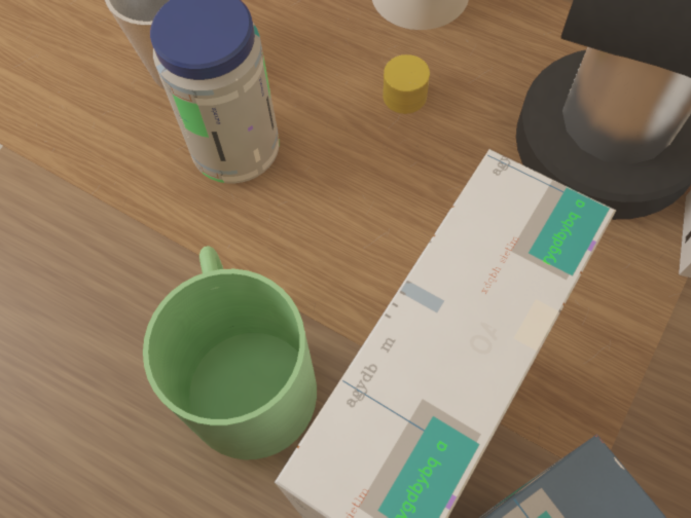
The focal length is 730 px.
the jar at (217, 85) depth value - 46.9 cm
the cylinder at (405, 83) depth (from camera) - 58.1 cm
lens-to-mug at (232, 361) distance - 51.8 cm
the point at (225, 445) distance to camera - 44.9 cm
the point at (249, 392) depth - 50.8 cm
deeper of the point at (452, 302) and the point at (214, 159) - The point at (214, 159)
